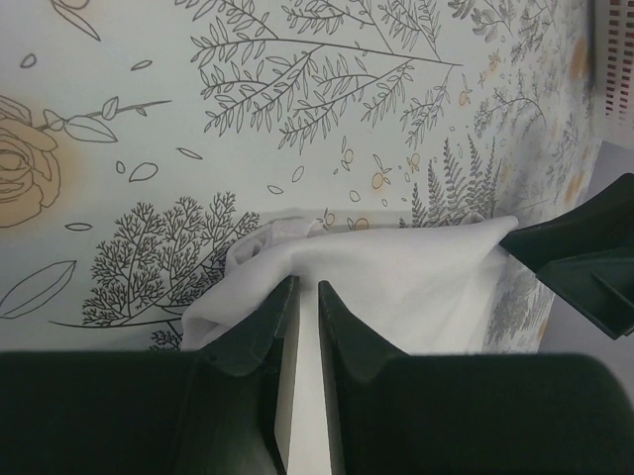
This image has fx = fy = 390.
More than 300 mm between the camera and the surface at (182, 340)? -> Nope
quick check: the surface at (251, 300) or the surface at (422, 212) closer to cam? Use a full sentence. -> Out of the surface at (251, 300) and the surface at (422, 212), closest to the camera is the surface at (251, 300).
How far away does the surface at (607, 65) sit from the point where this was shot? Use a full sentence. -> The surface at (607, 65) is at a depth of 378 mm.
How far off is the surface at (422, 212) from the surface at (182, 340)? Use a full sentence. -> distance from the surface at (182, 340) to the surface at (422, 212) is roughly 155 mm
How far off is the surface at (200, 323) from the surface at (251, 300)? Use a full sentence. -> The surface at (251, 300) and the surface at (200, 323) are 19 mm apart.
Range to the surface at (309, 147)? Use a full sentence. -> The surface at (309, 147) is at a depth of 151 mm.
From where this photo was taken, how far away is the surface at (200, 323)? Use a full sentence. -> The range from the camera to the surface at (200, 323) is 128 mm.
How far off is the surface at (321, 311) from whoever took this picture? Use a full sentence. -> Along the camera's viewing axis, the surface at (321, 311) is 124 mm out.
